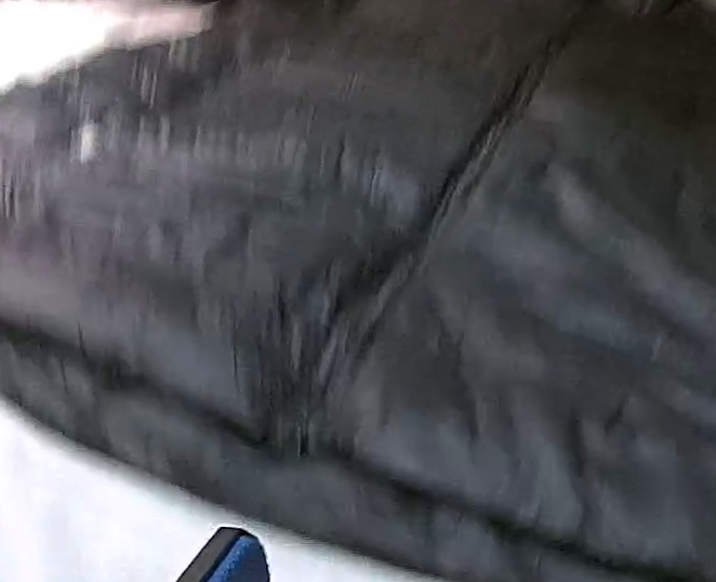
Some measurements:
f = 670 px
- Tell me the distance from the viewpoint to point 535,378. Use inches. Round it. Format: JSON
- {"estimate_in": 7}
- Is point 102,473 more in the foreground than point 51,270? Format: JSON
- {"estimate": true}
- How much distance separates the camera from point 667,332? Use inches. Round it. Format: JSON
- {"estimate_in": 7}
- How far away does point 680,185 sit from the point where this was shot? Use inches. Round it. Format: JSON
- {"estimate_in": 10}
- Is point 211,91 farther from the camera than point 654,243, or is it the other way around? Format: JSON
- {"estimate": "point 211,91"}
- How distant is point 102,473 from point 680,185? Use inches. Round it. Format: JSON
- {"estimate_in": 10}
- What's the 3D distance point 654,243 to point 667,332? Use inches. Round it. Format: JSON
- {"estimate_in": 2}
